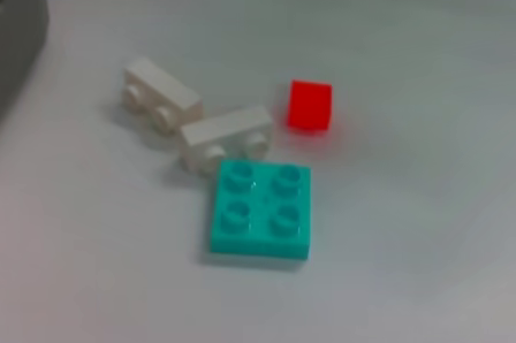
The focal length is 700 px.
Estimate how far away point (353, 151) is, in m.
0.257
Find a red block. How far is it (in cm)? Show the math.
Position in the image: (311, 98)
Endpoints: (307, 131), (313, 83)
Apparent size = √((313 - 307)² + (131 - 83)²) = 48 px
Real size ≈ 1.9 cm
Distance from the camera = focal length · real size / apparent size = 700 · 1.9 / 48 = 27.7 cm
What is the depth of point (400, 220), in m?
0.237
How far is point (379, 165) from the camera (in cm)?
25.4
